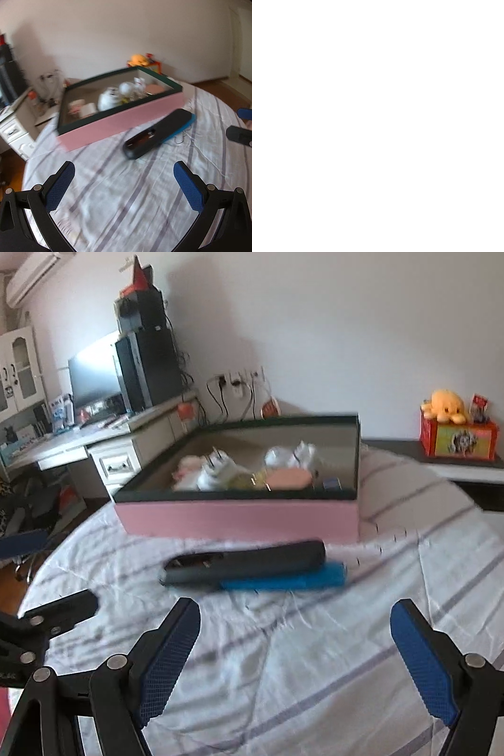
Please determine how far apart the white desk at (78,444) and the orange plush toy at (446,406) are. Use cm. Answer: 157.0 cm
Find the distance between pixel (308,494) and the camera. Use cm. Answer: Looks like 23.8 cm.
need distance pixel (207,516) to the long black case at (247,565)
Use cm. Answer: Approximately 8.5 cm.
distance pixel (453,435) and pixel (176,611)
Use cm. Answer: Approximately 120.1 cm.
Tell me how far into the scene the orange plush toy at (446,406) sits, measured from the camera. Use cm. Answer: It's 89.7 cm away.
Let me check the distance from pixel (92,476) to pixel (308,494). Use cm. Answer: Roughly 232.9 cm.
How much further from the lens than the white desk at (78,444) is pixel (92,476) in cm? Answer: Estimated 95.6 cm.
